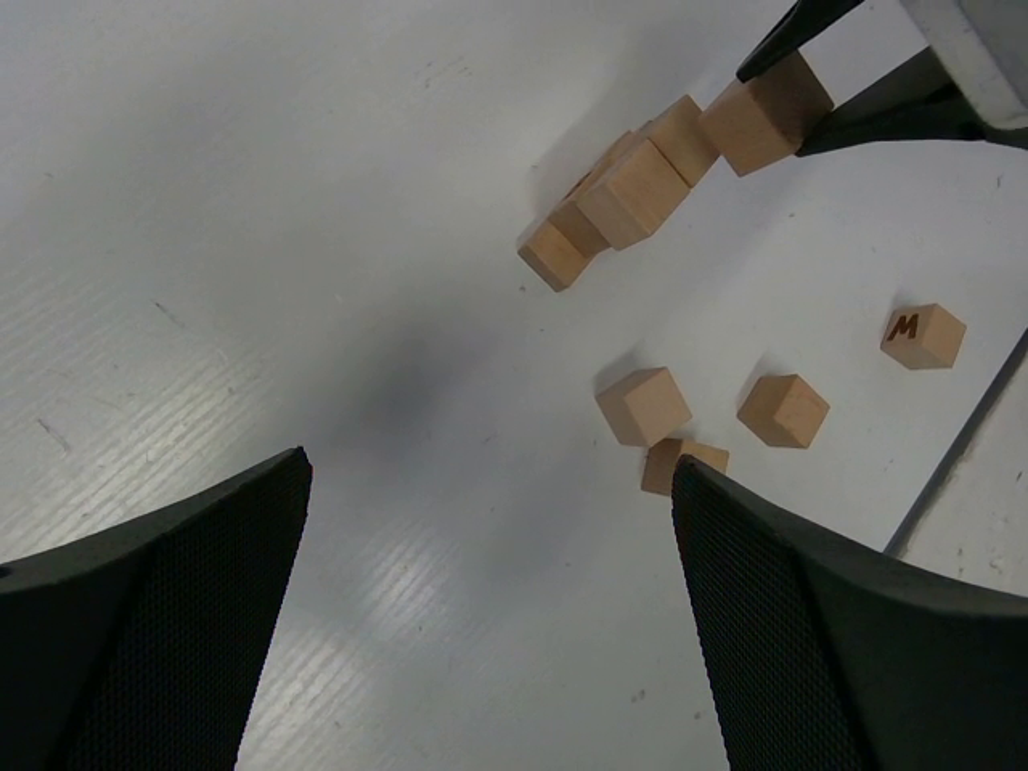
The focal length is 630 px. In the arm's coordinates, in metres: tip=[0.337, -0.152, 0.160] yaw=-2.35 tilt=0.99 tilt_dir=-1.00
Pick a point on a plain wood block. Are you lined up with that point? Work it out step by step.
Plain wood block: at (636, 193)
Where the gripper would land if it went straight down: (396, 449)
Error right in the picture ≈ 0.084 m
Error up in the picture ≈ 0.107 m
Picture right, in the arm's axes = (cos(yaw), sin(yaw)) = (cos(-2.35), sin(-2.35)) = (-0.703, -0.711)
Picture up, in the arm's axes = (-sin(yaw), cos(yaw)) = (0.711, -0.703)
Move = error right * picture right + error up * picture up = 0.084 * (-0.703, -0.711) + 0.107 * (0.711, -0.703) = (0.017, -0.135) m
Goal = tip + move = (0.337, -0.152) + (0.017, -0.135) = (0.354, -0.287) m
Distance to move = sqrt(0.017^2 + (-0.135)^2) = 0.136 m
Lined up (within 0.02 m)? 0.136 >= 0.02, so no
